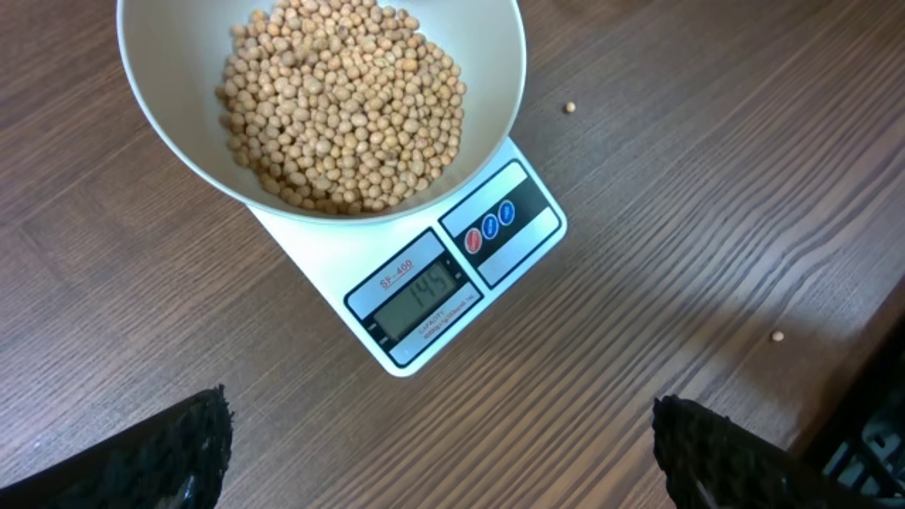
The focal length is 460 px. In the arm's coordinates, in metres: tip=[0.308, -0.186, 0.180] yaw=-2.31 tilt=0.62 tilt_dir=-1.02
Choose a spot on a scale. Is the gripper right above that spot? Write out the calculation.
Scale: at (410, 275)
Where the gripper would land: (391, 354)
Error right in the image ≈ 0.010 m
Error up in the image ≈ 0.047 m
Image right, in the arm's axes = (cos(yaw), sin(yaw)) = (cos(-2.31), sin(-2.31)) = (-0.674, -0.739)
Image up, in the arm's axes = (-sin(yaw), cos(yaw)) = (0.739, -0.674)
Move = error right × image right + error up × image up = 0.010 × (-0.674, -0.739) + 0.047 × (0.739, -0.674) = (0.028, -0.039) m
New position = tip + move = (0.308, -0.186) + (0.028, -0.039) = (0.336, -0.225) m
Length of the move = √(0.028² + (-0.039)²) = 0.048 m
Lined up (within 0.02 m)? 0.048 ≥ 0.02, so no
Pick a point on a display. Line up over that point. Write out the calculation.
Display: at (403, 311)
Where the gripper would land: (391, 354)
Error right in the image ≈ 0.006 m
Error up in the image ≈ 0.026 m
Image right, in the arm's axes = (cos(yaw), sin(yaw)) = (cos(-2.31), sin(-2.31)) = (-0.674, -0.739)
Image up, in the arm's axes = (-sin(yaw), cos(yaw)) = (0.739, -0.674)
Move = error right × image right + error up × image up = 0.006 × (-0.674, -0.739) + 0.026 × (0.739, -0.674) = (0.015, -0.022) m
New position = tip + move = (0.308, -0.186) + (0.015, -0.022) = (0.323, -0.208) m
Length of the move = √(0.015² + (-0.022)²) = 0.027 m
Lined up to begin with (within 0.02 m)? 0.027 ≥ 0.02, so no
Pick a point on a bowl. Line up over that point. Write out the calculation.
Bowl: at (171, 30)
Where the gripper would land: (391, 354)
Error right in the image ≈ -0.104 m
Error up in the image ≈ 0.146 m
Image right, in the arm's axes = (cos(yaw), sin(yaw)) = (cos(-2.31), sin(-2.31)) = (-0.674, -0.739)
Image up, in the arm's axes = (-sin(yaw), cos(yaw)) = (0.739, -0.674)
Move = error right × image right + error up × image up = -0.104 × (-0.674, -0.739) + 0.146 × (0.739, -0.674) = (0.178, -0.022) m
New position = tip + move = (0.308, -0.186) + (0.178, -0.022) = (0.486, -0.208) m
Length of the move = √(0.178² + (-0.022)²) = 0.179 m
Lined up to begin with (within 0.02 m)? 0.179 ≥ 0.02, so no
